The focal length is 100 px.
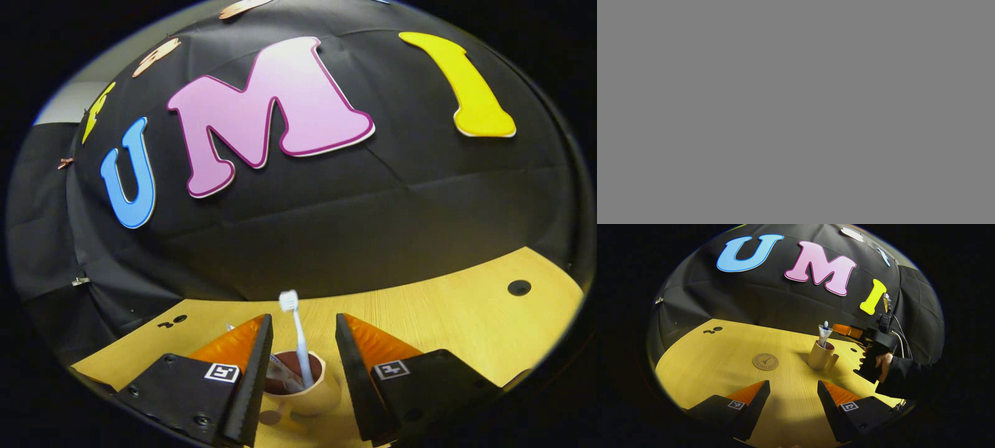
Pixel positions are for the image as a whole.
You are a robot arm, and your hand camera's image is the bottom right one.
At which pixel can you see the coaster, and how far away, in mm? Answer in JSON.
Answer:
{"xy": [765, 361], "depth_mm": 314}

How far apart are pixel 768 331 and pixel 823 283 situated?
41.2 cm

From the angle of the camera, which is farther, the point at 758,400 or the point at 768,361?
the point at 768,361

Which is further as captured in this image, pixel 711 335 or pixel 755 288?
pixel 755 288

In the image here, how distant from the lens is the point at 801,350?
0.438 m

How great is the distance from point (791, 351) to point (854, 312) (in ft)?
1.540

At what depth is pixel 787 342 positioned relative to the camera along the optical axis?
47.0cm

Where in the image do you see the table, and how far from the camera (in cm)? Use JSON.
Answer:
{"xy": [721, 373], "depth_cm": 20.8}

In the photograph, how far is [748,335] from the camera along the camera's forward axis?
438 millimetres

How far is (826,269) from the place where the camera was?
1.208 feet

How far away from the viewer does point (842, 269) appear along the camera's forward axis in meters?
0.367

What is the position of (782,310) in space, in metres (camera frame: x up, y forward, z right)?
(0.170, 0.509, -0.078)

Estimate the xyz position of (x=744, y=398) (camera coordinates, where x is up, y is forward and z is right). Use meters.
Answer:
(-0.077, 0.083, -0.059)

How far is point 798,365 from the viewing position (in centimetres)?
33.7

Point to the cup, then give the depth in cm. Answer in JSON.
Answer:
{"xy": [820, 355], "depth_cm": 31.7}

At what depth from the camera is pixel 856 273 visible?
1.229ft

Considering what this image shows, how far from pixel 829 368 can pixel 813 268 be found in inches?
19.84

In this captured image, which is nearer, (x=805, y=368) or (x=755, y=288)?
(x=805, y=368)

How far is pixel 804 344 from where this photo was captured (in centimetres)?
48.5

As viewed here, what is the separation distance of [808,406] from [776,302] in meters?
0.506
